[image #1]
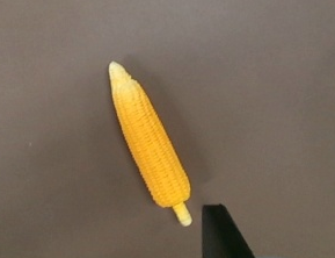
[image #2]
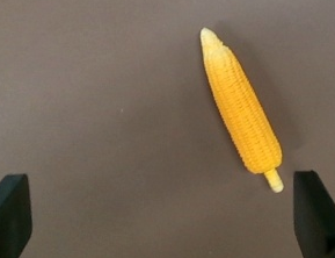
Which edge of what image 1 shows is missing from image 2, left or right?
right

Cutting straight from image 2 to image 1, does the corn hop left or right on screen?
left

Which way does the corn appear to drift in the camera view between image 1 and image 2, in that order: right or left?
right

